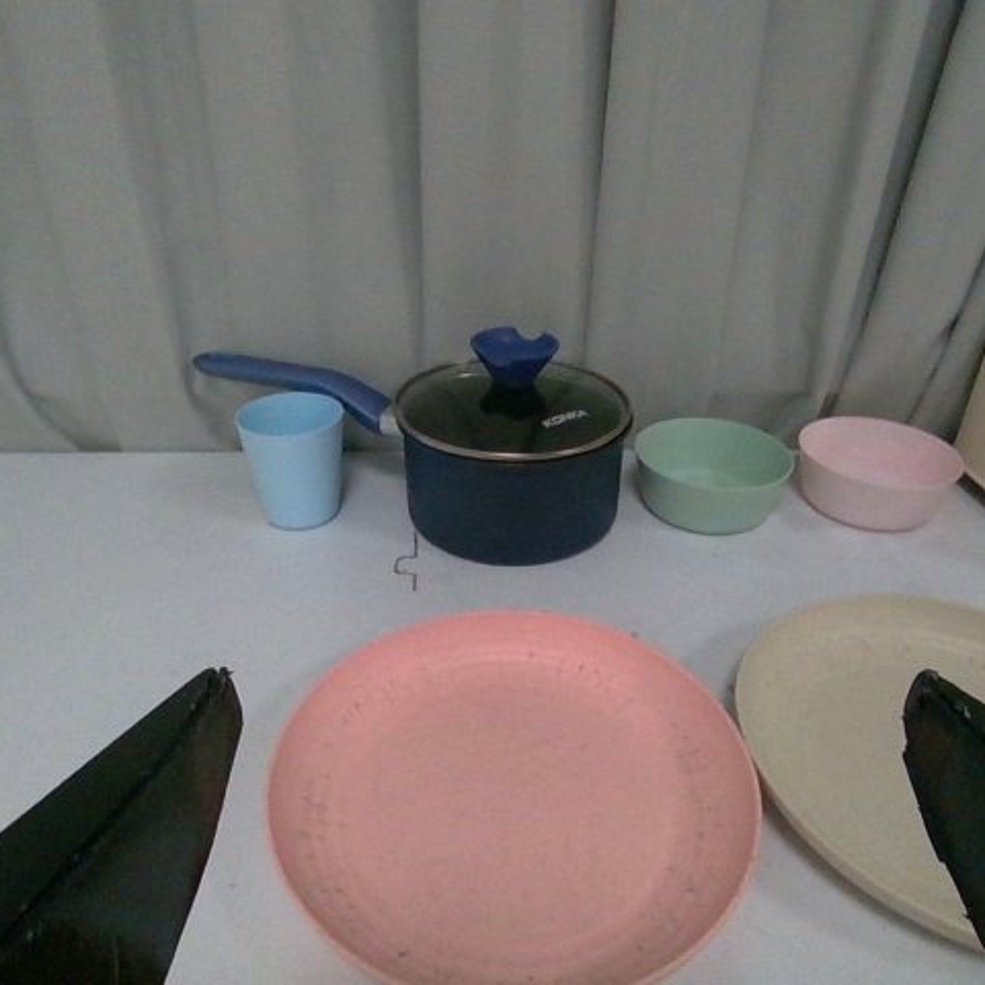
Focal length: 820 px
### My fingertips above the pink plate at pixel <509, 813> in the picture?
yes

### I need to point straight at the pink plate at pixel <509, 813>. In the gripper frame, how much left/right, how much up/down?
right by 0.2in, then down by 10.1in

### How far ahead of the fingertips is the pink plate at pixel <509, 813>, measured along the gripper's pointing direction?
roughly 7.5in

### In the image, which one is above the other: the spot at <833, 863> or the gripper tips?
the gripper tips

